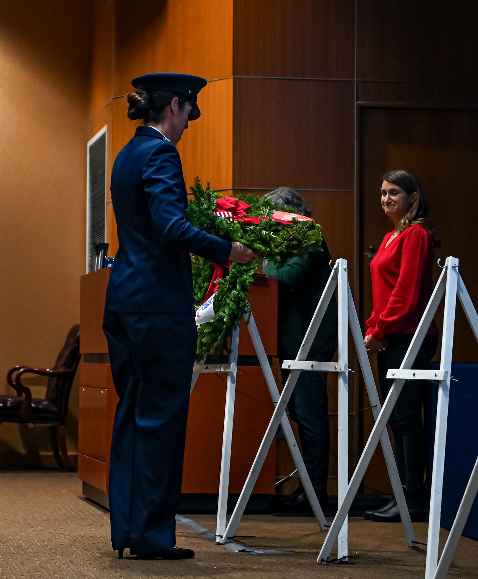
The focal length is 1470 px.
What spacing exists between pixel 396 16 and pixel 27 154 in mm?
3685

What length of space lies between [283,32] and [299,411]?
8.40ft

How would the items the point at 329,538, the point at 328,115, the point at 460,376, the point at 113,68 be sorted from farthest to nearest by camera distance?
the point at 113,68
the point at 328,115
the point at 460,376
the point at 329,538

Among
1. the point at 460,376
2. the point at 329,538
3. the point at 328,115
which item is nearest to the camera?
the point at 329,538

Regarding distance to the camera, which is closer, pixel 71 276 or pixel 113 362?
pixel 113 362

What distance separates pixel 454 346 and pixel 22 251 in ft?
12.8

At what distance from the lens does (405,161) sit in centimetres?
863

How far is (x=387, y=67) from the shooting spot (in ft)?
28.3

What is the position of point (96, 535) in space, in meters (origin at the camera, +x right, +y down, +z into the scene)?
(-0.56, 0.96, 5.72)

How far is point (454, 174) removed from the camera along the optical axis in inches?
342

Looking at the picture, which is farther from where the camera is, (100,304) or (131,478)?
(100,304)

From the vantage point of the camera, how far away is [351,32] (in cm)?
858

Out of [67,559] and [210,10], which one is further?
[210,10]

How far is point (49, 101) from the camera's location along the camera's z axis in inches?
449

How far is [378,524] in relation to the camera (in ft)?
21.0

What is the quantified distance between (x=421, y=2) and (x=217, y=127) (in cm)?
144

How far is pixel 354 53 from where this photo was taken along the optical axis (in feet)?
28.2

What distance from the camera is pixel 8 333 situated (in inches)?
433

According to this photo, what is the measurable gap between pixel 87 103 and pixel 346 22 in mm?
3483

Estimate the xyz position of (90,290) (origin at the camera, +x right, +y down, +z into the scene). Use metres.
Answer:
(-0.77, 0.00, 7.60)

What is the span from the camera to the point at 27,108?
445 inches

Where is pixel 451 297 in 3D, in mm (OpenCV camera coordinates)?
(595, 22, 4112)

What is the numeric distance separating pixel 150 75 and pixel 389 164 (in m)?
4.00
